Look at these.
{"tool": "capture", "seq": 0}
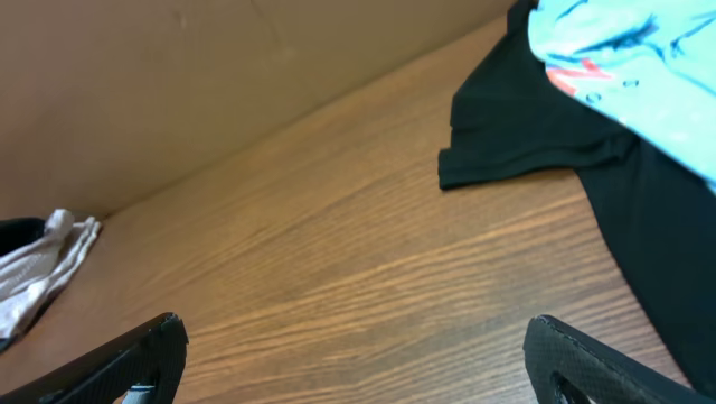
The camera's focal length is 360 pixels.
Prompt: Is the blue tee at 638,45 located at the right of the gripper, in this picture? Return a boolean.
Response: True

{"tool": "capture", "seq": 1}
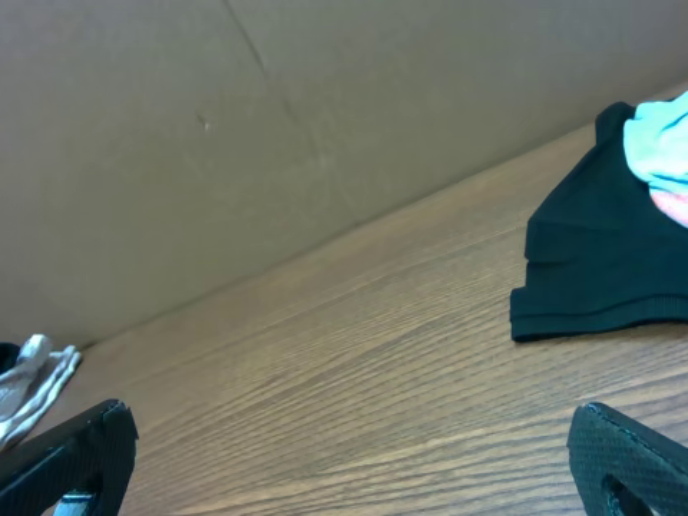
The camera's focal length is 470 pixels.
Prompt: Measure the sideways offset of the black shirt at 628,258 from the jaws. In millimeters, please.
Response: right by 196

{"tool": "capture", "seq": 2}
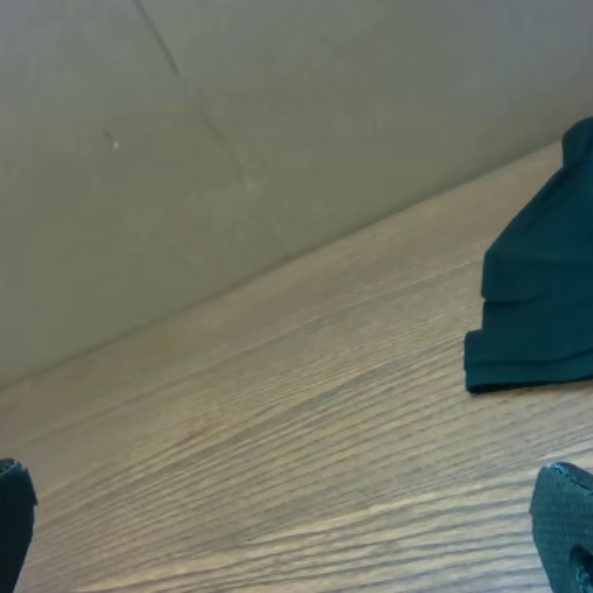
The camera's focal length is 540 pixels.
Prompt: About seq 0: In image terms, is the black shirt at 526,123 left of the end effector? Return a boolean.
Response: False

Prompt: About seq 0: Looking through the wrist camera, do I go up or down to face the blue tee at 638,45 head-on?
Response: up

